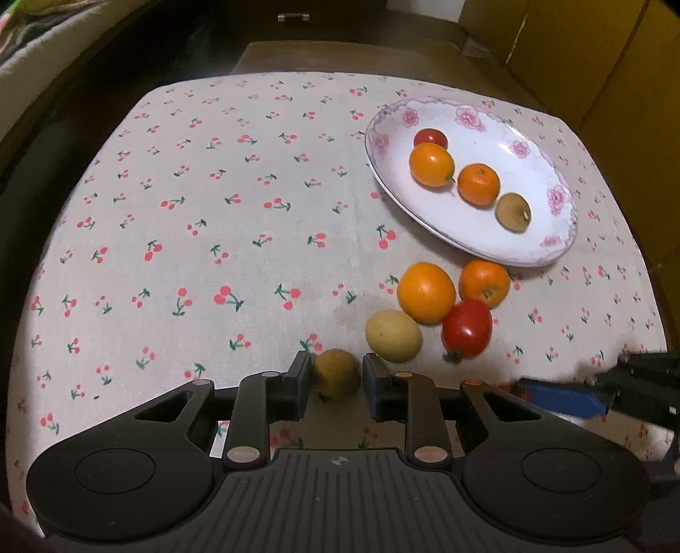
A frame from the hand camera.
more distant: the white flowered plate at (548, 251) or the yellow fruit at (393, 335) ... the white flowered plate
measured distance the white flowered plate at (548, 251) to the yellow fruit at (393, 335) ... 13 cm
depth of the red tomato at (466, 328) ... 17 cm
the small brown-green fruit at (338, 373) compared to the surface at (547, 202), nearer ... the small brown-green fruit at (338, 373)
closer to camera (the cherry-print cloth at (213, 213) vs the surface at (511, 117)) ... the cherry-print cloth at (213, 213)
